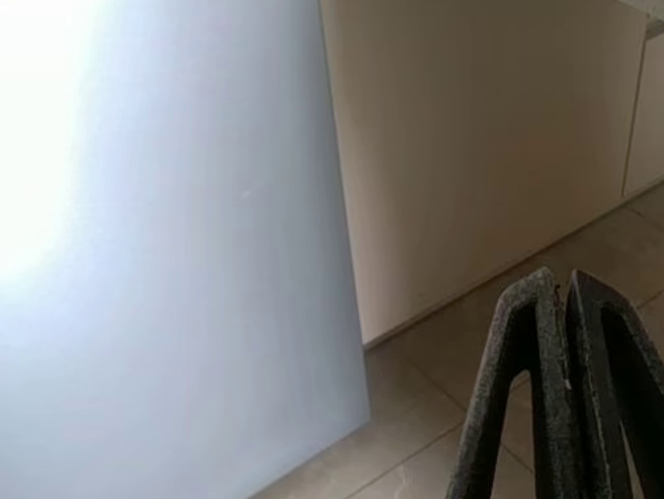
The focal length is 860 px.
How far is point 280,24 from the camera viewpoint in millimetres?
887

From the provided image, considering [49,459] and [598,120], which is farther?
[598,120]

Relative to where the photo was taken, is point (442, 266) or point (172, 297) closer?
point (172, 297)

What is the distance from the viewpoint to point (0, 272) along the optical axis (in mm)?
851

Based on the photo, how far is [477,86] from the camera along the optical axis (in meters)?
1.19

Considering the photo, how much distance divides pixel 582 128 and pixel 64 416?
0.89m

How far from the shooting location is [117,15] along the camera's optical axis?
79.5 centimetres

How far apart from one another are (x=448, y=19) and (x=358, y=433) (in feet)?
2.03

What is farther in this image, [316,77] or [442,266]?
[442,266]

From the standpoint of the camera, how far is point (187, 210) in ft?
3.06

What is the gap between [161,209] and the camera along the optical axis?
0.92 metres

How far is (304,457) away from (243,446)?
5.01 inches

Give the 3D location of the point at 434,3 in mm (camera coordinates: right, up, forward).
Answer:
(128, 300, 1077)

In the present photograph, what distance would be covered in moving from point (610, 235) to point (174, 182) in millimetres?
992

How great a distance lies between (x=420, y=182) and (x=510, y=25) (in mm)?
246

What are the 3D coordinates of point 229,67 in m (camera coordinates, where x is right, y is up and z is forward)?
(-0.093, 0.174, 0.880)

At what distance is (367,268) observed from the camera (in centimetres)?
125.7

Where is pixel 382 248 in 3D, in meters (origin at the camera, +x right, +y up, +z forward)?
(0.075, 0.000, 1.251)

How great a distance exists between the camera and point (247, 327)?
1.06 metres

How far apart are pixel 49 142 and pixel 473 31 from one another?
570 mm

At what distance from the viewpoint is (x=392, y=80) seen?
3.620 feet
